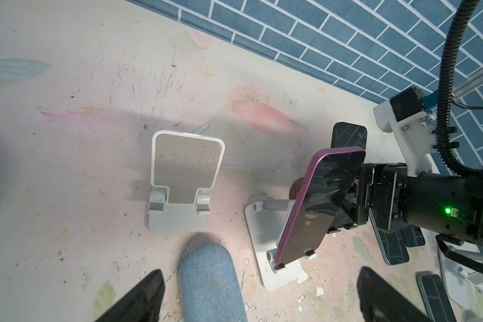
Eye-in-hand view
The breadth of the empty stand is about 2.6 inches.
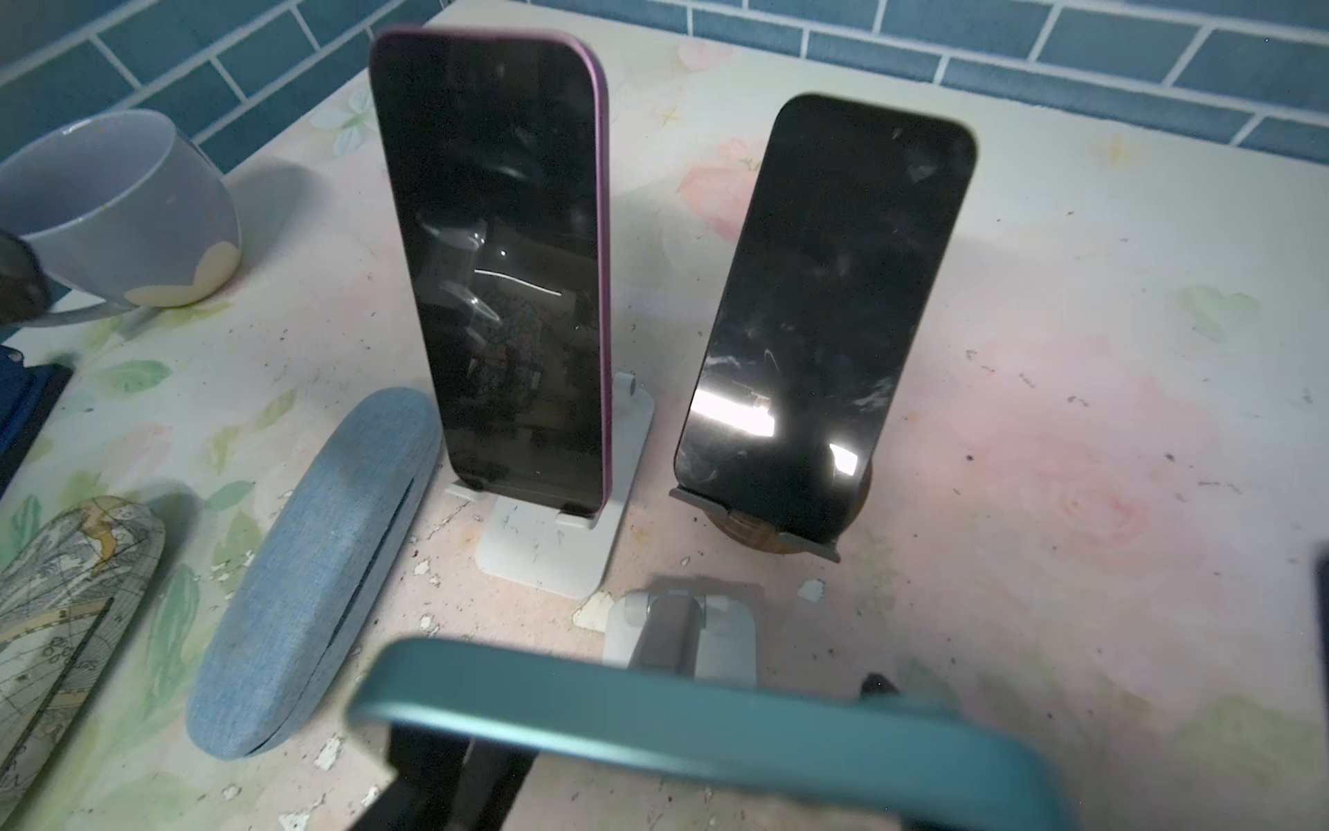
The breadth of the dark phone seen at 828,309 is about 2.8 inches.
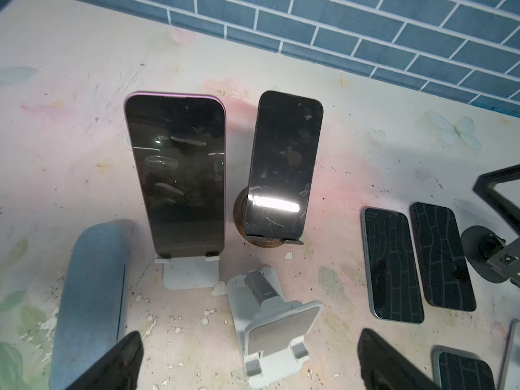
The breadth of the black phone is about 2.8 inches.
